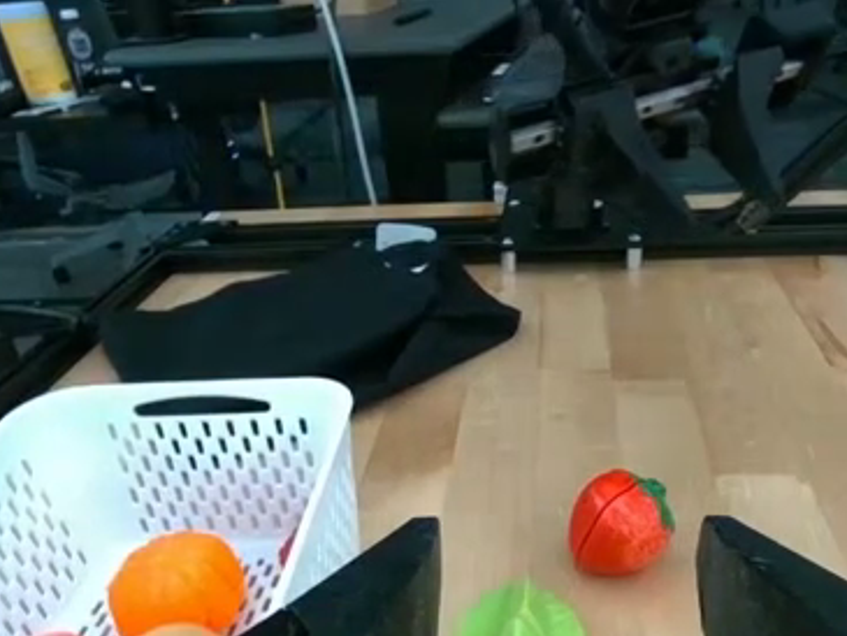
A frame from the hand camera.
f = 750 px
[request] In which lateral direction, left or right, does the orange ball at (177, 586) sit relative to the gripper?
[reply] left
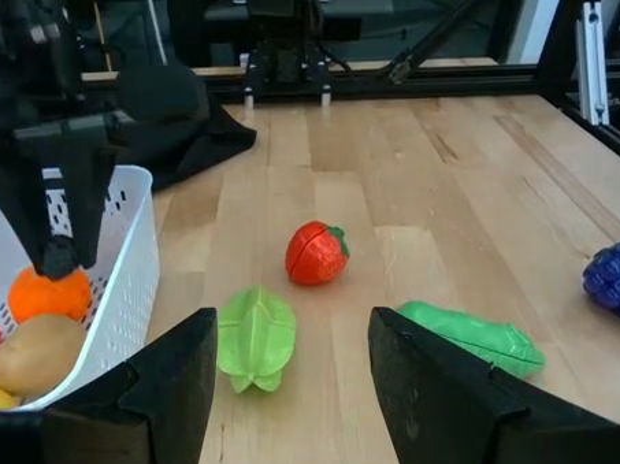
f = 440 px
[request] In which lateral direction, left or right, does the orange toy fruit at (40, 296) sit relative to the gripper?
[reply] left
